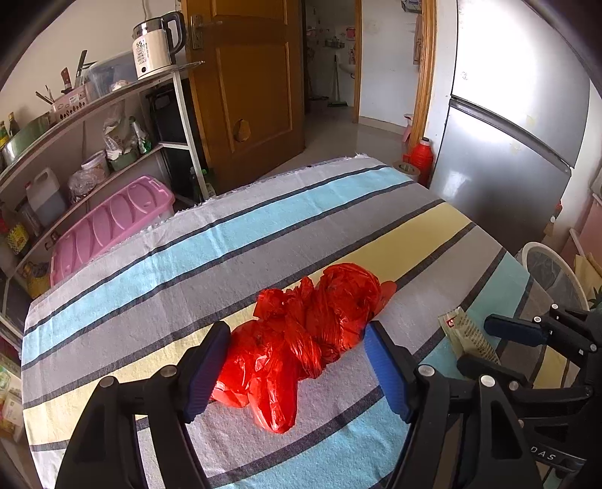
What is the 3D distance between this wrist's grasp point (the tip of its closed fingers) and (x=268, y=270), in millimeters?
66

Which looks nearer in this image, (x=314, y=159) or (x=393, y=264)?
(x=393, y=264)

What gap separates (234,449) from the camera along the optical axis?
0.097 metres

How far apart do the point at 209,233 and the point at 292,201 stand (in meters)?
0.096

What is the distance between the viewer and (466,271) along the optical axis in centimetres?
17.5

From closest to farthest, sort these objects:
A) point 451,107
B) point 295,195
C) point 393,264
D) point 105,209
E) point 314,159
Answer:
point 393,264 < point 295,195 < point 451,107 < point 105,209 < point 314,159

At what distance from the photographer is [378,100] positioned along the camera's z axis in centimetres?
185.3

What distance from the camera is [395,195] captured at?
0.255 meters

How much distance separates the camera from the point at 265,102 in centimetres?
103.2

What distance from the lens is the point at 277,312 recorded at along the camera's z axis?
11.0 cm

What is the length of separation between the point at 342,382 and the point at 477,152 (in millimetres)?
754

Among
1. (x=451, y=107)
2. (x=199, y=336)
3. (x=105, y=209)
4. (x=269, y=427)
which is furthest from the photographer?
(x=105, y=209)

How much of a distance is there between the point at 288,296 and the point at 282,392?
48 mm

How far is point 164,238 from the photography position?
215 mm

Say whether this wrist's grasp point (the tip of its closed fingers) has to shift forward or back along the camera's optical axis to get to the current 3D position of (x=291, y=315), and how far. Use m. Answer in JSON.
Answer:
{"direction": "back", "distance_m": 0.024}

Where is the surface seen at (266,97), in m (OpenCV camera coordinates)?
(-0.174, -0.905, 1.016)

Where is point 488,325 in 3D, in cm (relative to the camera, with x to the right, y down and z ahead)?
(15.1, 5.0, 13.3)

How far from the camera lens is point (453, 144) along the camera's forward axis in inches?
20.86

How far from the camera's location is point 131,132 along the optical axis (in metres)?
0.692

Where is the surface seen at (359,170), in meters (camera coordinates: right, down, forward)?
(0.084, -0.128, 0.293)

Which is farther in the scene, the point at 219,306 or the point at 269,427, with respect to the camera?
the point at 219,306

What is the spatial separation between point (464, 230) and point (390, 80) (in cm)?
235.4

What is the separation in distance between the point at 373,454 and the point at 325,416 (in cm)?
3.9

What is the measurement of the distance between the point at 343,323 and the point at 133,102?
4.132ft

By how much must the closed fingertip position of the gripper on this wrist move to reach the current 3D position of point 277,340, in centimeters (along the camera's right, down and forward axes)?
(-0.9, -0.1, -3.3)

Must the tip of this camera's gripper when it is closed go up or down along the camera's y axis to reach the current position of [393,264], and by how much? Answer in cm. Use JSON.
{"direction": "up", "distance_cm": 3.4}

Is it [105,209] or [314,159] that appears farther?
[314,159]
